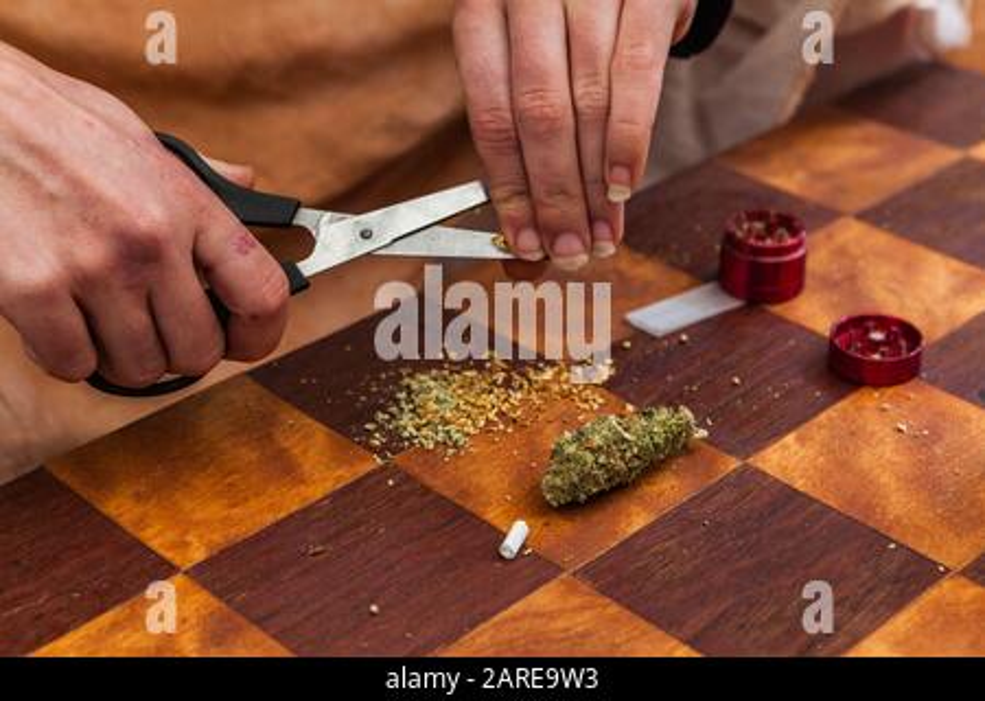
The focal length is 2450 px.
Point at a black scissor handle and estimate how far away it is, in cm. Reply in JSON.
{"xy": [244, 213], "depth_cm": 85.1}
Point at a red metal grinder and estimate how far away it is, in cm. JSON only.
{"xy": [765, 257], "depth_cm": 94.8}
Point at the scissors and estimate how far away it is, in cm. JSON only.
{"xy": [338, 239], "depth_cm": 86.0}
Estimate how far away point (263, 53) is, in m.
0.96
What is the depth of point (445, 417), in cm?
88.8
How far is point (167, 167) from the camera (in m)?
0.82
